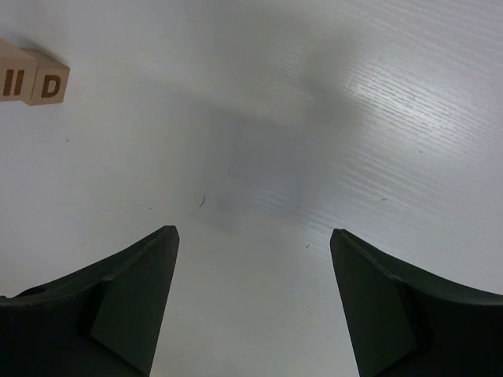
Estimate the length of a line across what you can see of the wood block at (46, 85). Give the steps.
Actual size ≈ 3.7 cm
Opposite edges: (46, 54), (47, 103)
Size in pixels = √((47 − 46)² + (103 − 54)²) = 49 px
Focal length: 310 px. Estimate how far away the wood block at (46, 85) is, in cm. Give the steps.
Depth = focal length × actual size / size in pixels = 310 × 3.7 / 49 = 23.4 cm
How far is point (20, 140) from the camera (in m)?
0.268
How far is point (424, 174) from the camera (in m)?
0.207
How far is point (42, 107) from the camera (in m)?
0.252
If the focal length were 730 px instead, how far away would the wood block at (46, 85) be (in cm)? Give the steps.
Depth = focal length × actual size / size in pixels = 730 × 3.7 / 49 = 55.1 cm
